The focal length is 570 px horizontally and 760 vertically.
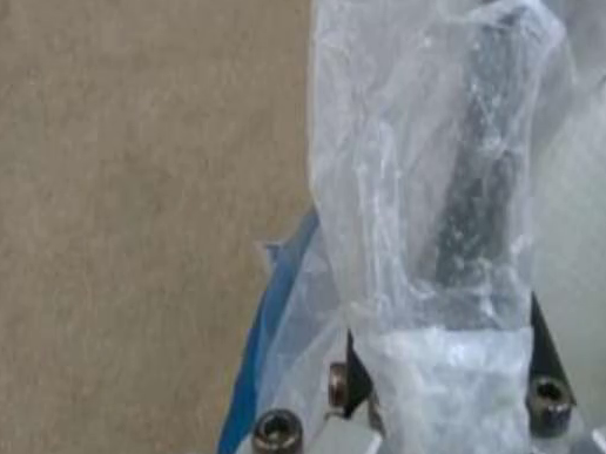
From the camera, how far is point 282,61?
573 mm

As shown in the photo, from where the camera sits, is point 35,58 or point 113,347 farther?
point 35,58

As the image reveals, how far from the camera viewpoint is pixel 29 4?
1.963ft

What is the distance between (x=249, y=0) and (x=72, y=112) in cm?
18.9

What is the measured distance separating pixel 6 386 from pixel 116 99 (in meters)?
0.211

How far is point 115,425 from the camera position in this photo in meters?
0.427

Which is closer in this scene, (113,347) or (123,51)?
(113,347)

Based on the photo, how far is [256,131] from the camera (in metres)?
0.537

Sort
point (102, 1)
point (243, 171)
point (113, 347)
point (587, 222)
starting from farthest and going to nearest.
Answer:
point (102, 1) → point (243, 171) → point (113, 347) → point (587, 222)

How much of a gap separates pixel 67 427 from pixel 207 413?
9.7 centimetres

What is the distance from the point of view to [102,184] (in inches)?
20.20

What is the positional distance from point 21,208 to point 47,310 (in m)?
0.078

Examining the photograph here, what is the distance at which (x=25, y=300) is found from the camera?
46.9 centimetres

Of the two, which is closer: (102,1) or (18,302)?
(18,302)

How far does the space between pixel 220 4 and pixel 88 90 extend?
0.470 ft

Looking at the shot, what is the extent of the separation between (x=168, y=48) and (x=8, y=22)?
150 millimetres

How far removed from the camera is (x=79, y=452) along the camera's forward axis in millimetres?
420

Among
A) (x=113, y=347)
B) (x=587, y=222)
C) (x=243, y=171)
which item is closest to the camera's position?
(x=587, y=222)

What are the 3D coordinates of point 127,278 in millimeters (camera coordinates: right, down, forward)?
(-136, 31, 476)

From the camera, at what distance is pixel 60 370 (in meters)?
0.445

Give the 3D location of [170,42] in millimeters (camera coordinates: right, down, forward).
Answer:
(-123, -132, 580)

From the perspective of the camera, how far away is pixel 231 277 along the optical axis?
0.476 metres

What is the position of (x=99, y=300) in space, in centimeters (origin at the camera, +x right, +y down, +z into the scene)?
(-15.5, 4.4, 46.8)
